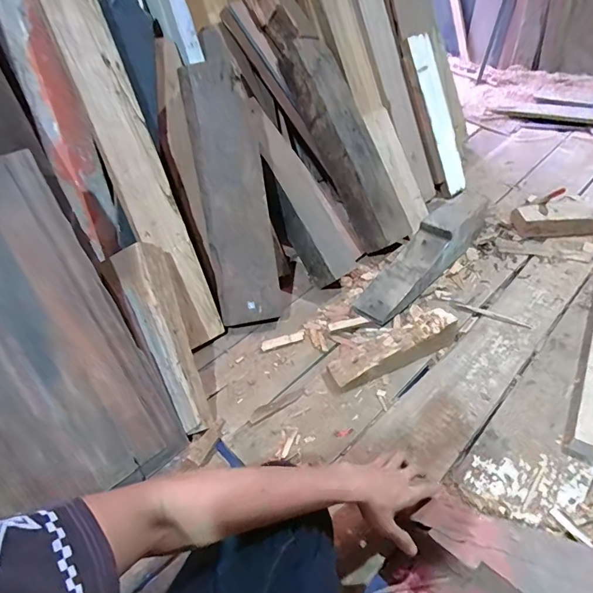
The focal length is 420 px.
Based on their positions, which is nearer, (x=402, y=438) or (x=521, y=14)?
(x=402, y=438)

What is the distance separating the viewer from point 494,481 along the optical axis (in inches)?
28.66

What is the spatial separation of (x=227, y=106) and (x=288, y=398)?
2.106 ft

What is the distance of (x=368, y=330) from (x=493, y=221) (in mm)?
667

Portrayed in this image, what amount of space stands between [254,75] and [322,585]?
1312mm

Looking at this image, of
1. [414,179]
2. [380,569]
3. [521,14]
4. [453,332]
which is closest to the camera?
[380,569]

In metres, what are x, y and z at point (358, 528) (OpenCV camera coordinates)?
(0.100, 0.373, 0.678)

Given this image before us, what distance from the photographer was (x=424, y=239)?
3.767 ft

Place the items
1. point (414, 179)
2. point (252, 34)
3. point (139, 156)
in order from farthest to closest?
1. point (414, 179)
2. point (252, 34)
3. point (139, 156)

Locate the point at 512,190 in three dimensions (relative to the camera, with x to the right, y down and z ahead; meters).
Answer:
(0.788, -0.386, 1.538)

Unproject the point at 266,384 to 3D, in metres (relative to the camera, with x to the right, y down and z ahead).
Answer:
(-0.068, 0.197, 0.948)

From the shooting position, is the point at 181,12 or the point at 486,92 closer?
the point at 181,12

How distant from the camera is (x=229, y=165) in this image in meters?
0.948

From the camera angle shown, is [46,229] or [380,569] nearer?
[380,569]

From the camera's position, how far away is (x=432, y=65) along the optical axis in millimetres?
1411

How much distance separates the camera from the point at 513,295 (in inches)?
43.51

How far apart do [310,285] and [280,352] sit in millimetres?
259

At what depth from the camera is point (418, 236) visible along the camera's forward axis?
116.8 cm

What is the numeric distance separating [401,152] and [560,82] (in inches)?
54.20

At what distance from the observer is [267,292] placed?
103.4 centimetres

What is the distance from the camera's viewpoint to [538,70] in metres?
2.256

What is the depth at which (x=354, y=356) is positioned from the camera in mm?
931

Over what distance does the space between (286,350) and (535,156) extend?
1412mm
